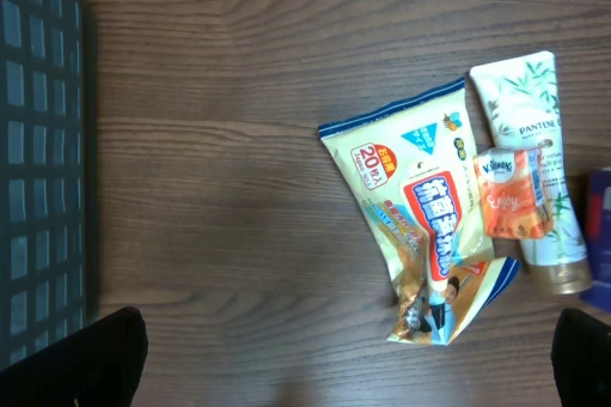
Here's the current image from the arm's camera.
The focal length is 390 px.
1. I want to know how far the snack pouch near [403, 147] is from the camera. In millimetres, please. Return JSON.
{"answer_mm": 325}
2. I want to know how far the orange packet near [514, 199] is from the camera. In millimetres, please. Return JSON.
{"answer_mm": 329}
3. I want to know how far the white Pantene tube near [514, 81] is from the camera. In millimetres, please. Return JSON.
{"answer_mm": 344}
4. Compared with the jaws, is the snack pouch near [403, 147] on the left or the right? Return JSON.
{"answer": "right"}
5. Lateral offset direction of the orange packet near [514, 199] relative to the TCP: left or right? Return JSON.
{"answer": "right"}
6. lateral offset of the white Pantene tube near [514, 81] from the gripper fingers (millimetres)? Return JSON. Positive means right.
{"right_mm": 154}
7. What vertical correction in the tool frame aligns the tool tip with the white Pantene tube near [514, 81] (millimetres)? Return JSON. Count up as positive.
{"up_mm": 9}
